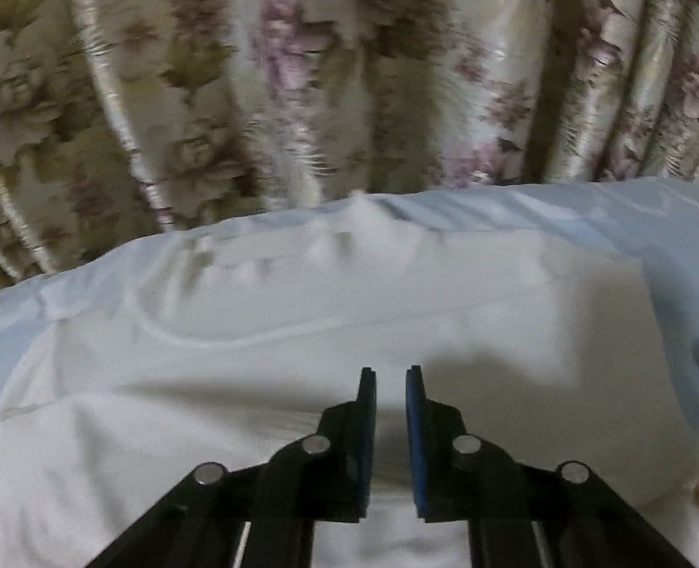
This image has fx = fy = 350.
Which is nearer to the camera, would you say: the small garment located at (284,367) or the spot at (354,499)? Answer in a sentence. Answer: The spot at (354,499) is nearer.
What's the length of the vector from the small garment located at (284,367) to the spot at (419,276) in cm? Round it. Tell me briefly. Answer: Estimated: 9 cm.
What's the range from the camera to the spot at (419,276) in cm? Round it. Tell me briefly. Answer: Roughly 20 cm from the viewpoint.
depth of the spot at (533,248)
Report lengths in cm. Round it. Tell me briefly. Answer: Around 20 cm.
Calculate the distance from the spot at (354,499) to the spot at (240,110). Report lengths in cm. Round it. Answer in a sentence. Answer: I get 47 cm.
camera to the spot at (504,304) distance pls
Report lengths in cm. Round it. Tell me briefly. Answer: 18 cm or so.
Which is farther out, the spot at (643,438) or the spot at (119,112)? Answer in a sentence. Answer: The spot at (119,112) lies farther out.
